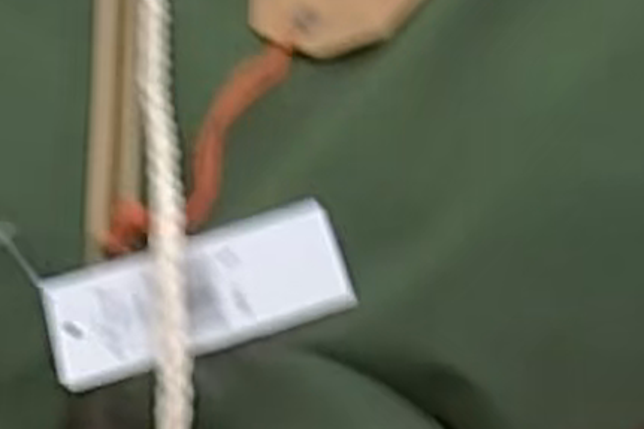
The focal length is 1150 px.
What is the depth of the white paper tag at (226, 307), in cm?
32.8
